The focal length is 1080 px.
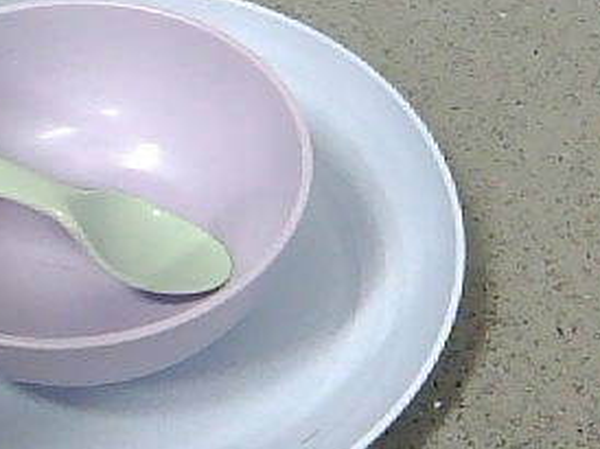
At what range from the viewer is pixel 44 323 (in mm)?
336

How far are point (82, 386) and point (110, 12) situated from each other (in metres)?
0.136

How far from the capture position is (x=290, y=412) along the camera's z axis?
1.070ft

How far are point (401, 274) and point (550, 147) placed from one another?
102 mm

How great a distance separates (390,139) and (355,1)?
11.0cm

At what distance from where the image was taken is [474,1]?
0.478 m

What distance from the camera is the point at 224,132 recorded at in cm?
37.4

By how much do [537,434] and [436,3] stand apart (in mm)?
214

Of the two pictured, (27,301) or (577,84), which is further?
(577,84)

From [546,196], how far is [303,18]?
0.130 m

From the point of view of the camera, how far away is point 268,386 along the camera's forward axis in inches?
13.15

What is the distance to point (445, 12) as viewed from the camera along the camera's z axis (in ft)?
1.545

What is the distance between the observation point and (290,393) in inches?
13.08

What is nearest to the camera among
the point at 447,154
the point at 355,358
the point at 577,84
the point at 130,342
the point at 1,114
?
the point at 130,342

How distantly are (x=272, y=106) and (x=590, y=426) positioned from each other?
146 millimetres

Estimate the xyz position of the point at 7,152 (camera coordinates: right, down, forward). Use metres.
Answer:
(-0.098, -0.024, 0.373)

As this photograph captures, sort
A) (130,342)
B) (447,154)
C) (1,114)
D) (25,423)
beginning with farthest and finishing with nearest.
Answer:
(447,154), (1,114), (25,423), (130,342)

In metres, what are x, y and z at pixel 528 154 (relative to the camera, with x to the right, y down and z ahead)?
(0.089, -0.027, 0.420)

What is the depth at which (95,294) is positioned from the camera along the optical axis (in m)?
0.348

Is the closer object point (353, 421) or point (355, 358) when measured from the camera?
point (353, 421)

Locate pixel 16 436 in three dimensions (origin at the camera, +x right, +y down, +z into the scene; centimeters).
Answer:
(-8.2, 6.2, 31.2)

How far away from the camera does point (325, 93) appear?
1.312ft

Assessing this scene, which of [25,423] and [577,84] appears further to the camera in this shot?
[577,84]
